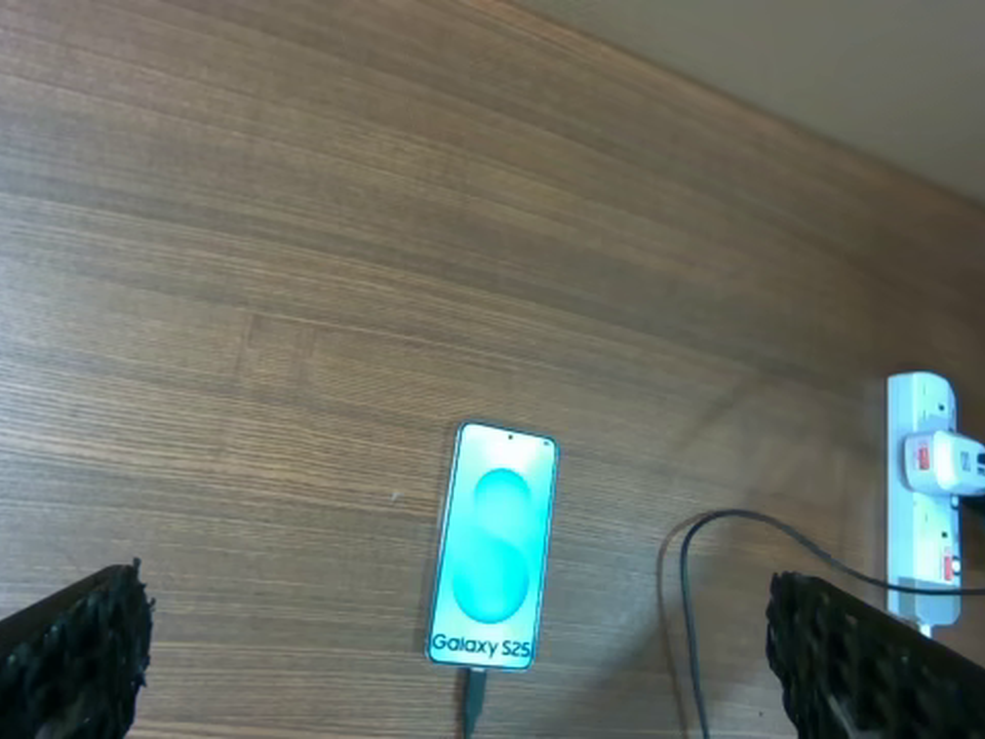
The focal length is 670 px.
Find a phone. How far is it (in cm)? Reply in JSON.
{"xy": [485, 616], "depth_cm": 40.6}
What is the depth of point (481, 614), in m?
0.406
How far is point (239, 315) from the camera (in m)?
0.393
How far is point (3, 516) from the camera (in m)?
0.332
